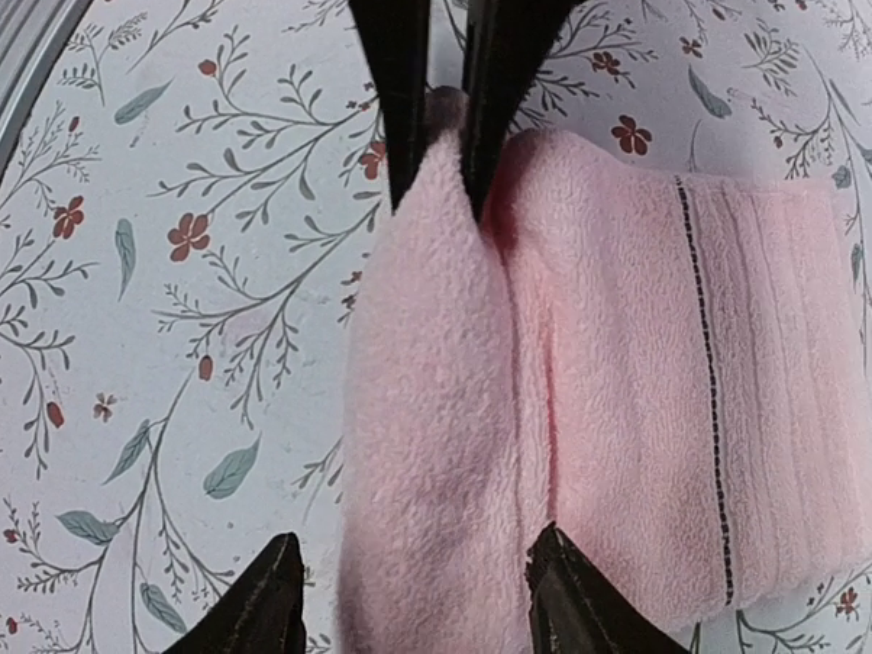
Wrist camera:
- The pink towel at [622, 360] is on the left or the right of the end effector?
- right
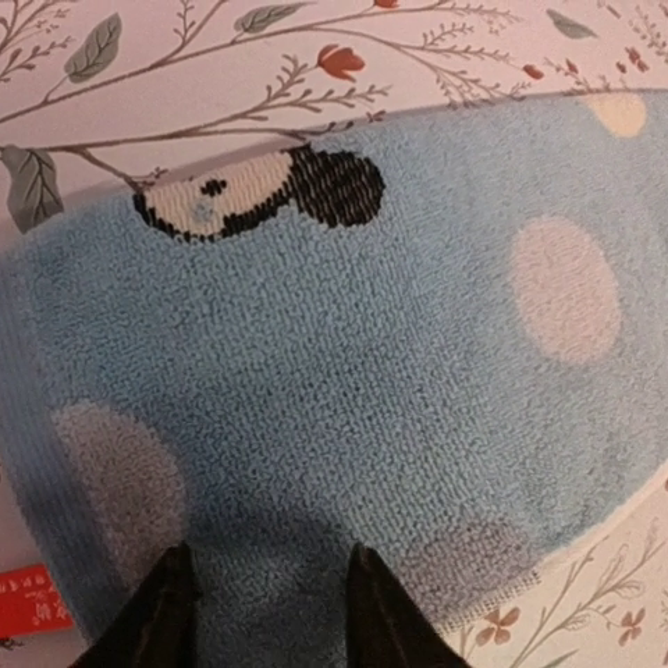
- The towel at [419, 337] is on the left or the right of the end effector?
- right
